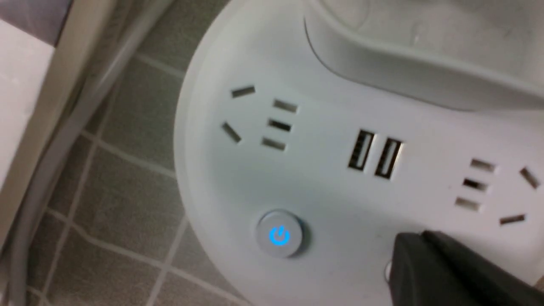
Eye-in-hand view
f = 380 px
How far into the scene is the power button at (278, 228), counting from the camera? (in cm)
It's 12.5 cm away.

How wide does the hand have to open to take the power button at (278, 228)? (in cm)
I'd estimate 1.5 cm.

